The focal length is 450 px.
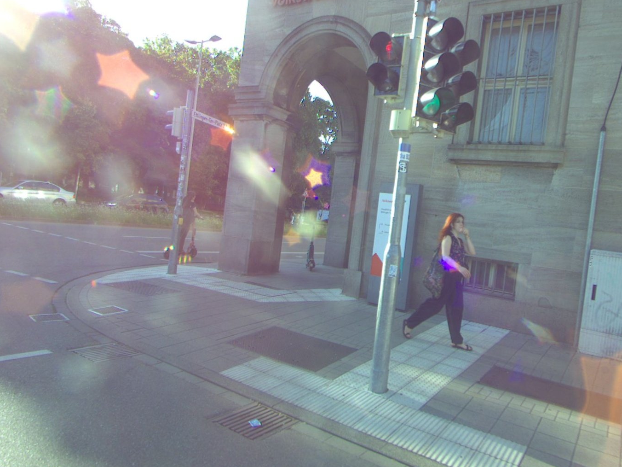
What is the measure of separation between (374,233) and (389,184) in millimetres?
980

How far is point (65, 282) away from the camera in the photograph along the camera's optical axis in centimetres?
791

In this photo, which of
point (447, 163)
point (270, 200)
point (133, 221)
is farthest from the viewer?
point (133, 221)

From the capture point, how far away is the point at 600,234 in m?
5.67

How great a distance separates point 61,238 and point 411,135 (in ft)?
40.3

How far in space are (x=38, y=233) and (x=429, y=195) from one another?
11.7 meters

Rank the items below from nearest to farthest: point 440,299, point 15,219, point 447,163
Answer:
point 440,299
point 447,163
point 15,219

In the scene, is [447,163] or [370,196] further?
[370,196]

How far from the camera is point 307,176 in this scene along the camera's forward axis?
58.2m

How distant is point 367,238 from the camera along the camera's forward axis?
25.8ft

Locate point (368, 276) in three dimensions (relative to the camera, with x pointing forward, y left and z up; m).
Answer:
(7.78, -1.00, -0.71)

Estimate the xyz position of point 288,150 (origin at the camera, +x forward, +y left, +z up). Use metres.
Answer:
(10.37, 0.48, 1.80)

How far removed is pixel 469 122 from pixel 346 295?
4580mm

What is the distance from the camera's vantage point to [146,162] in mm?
40394

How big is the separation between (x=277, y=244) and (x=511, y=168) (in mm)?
5611

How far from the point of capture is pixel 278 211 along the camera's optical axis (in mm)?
10182

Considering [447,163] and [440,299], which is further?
[447,163]

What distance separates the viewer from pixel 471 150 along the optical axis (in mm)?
6661

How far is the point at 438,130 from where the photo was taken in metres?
3.98

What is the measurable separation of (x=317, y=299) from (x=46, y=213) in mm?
13437

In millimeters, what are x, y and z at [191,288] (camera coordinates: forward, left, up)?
(7925, 1994, -891)

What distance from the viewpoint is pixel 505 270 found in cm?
662
